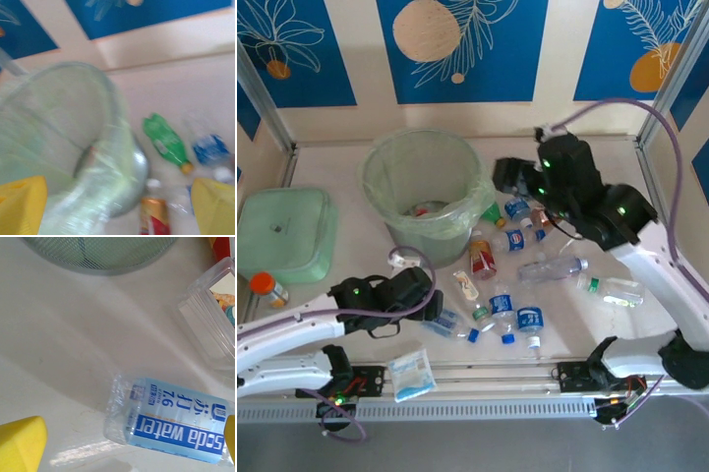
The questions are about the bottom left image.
deeper of the spot at pixel (93, 356) and the spot at pixel (192, 309)	spot at pixel (93, 356)
camera depth of the counter seen at (49, 349) (cm)	19.7
the spot at pixel (119, 456) / the counter seen at (49, 349) distance (cm)	12.9
deeper object, the spot at pixel (106, 378) vs the spot at pixel (174, 416)	spot at pixel (106, 378)
the spot at pixel (17, 410) depth value (cm)	19.1
